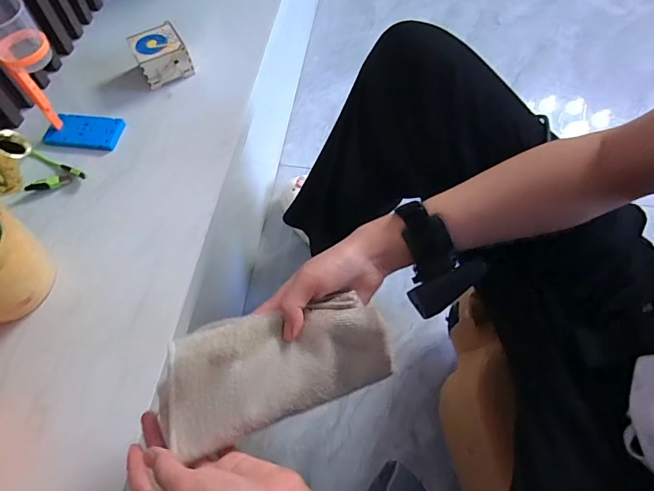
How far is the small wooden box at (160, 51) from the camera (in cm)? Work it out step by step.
Endpoints: (150, 29), (174, 82)
Physical size ≈ 8.8 cm
Size in the image = √((174 − 150)² + (82 − 29)²) = 58 px
Focal length ≈ 420 px
Distance = focal length × physical size ÷ size in the image = 420 × 8.8 ÷ 58 = 63.7 cm
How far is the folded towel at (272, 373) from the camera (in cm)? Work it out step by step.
Endpoints: (156, 414), (380, 314)
Physical size ≈ 18.7 cm
Size in the image = √((380 − 156)² + (414 − 314)²) = 245 px
Distance = focal length × physical size ÷ size in the image = 420 × 18.7 ÷ 245 = 32.1 cm
